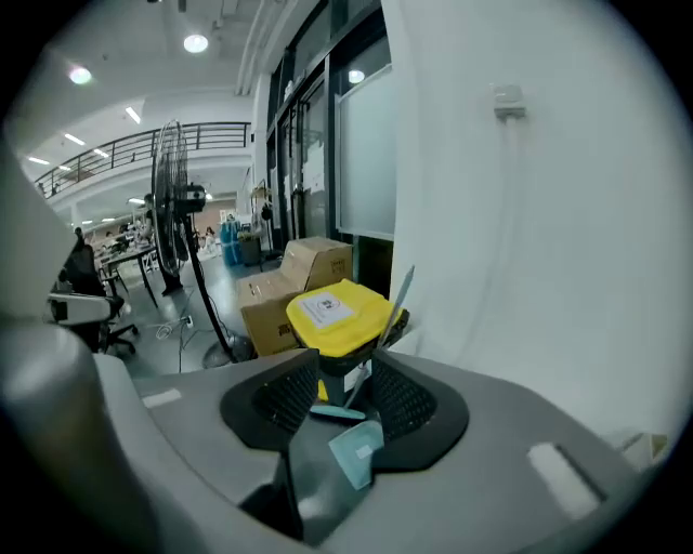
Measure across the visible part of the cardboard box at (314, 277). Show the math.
True size ≈ 76.5 cm
Endpoints: (247, 330), (351, 249)
Size in the image = √((351 - 247)² + (330 - 249)²) = 132 px
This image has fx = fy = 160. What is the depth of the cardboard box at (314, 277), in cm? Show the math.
Distance = focal length × true size / size in the image = 160 × 76.5 / 132 = 92.7 cm
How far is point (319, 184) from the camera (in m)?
1.476
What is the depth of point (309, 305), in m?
0.626
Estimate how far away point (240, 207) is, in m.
3.447
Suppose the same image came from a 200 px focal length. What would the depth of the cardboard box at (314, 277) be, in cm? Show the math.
Distance = focal length × true size / size in the image = 200 × 76.5 / 132 = 115.9 cm
